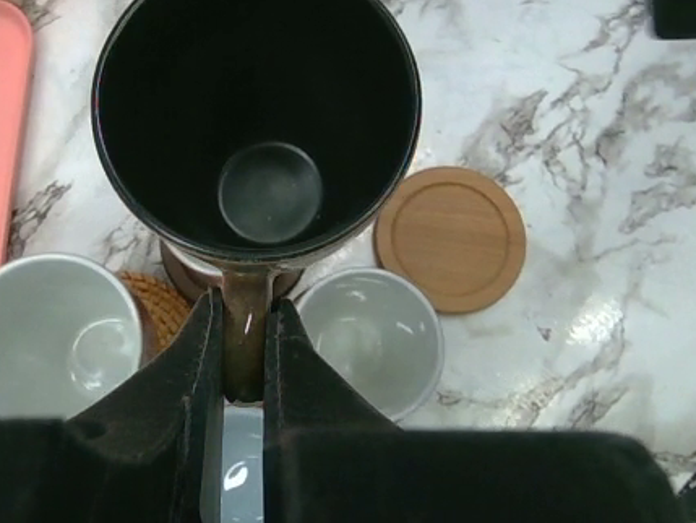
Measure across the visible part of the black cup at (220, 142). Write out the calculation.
Actual size ≈ 6.3 cm
Opposite edges: (99, 63), (357, 231)
Apparent size = √((357 − 99)² + (231 − 63)²) = 308 px
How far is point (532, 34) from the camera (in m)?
0.416
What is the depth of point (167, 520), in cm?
5.1
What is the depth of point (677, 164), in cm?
39.2
